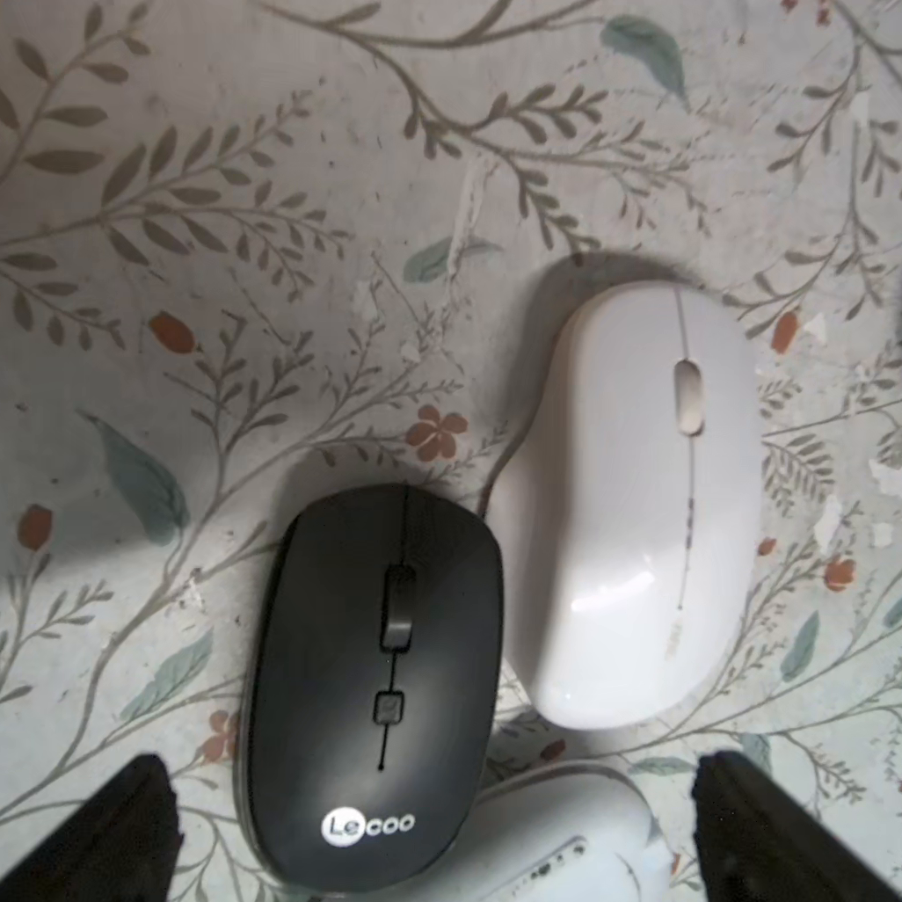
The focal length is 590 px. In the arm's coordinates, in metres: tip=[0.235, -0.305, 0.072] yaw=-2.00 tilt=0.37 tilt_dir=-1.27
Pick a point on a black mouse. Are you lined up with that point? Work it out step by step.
Black mouse: at (368, 699)
Spot straight below the gripper: (386, 664)
Offset right in the picture ≈ -0.005 m
Offset up in the picture ≈ -0.007 m
Picture right, in the arm's axes = (cos(yaw), sin(yaw)) = (cos(-2.00), sin(-2.00)) = (-0.416, -0.909)
Picture up, in the arm's axes = (-sin(yaw), cos(yaw)) = (0.909, -0.416)
Move = offset right · picture right + offset up · picture up = -0.005 · (-0.416, -0.909) + (-0.007) · (0.909, -0.416) = (-0.004, 0.007) m
Target = tip + move = (0.235, -0.305) + (-0.004, 0.007) = (0.231, -0.298) m
Distance to move = √((-0.004)² + 0.007²) = 0.008 m
Lined up (within 0.02 m)? 0.008 < 0.02, so yes
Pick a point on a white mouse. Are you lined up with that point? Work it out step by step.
White mouse: at (626, 498)
Spot straight below the gripper: (386, 664)
Offset right in the picture ≈ 0.053 m
Offset up in the picture ≈ 0.031 m
Picture right, in the arm's axes = (cos(yaw), sin(yaw)) = (cos(-2.00), sin(-2.00)) = (-0.416, -0.909)
Picture up, in the arm's axes = (-sin(yaw), cos(yaw)) = (0.909, -0.416)
Move = offset right · picture right + offset up · picture up = 0.053 · (-0.416, -0.909) + 0.031 · (0.909, -0.416) = (0.006, -0.061) m
Target = tip + move = (0.235, -0.305) + (0.006, -0.061) = (0.241, -0.366) m
Distance to move = √(0.006² + (-0.061)²) = 0.061 m
Lined up (within 0.02 m)? 0.061 ≥ 0.02, so no
